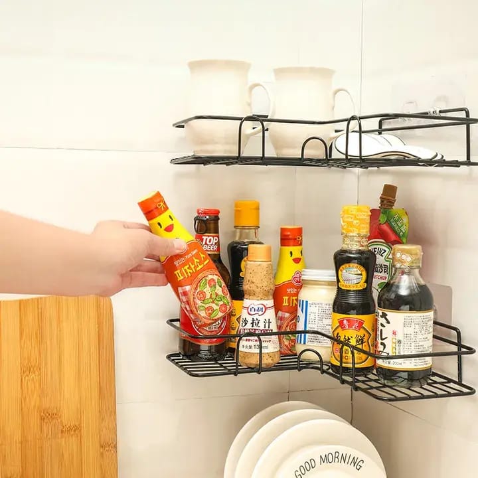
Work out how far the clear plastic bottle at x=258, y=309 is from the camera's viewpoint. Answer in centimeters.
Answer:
136.5 centimeters
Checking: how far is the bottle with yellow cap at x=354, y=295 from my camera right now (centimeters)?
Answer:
132.0 centimeters
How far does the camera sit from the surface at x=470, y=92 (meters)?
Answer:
1.300 meters
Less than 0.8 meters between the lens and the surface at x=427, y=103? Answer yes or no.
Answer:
no
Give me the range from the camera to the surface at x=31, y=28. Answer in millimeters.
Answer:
1393 millimeters
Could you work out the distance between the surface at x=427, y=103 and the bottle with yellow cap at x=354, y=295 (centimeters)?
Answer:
24.7 centimeters
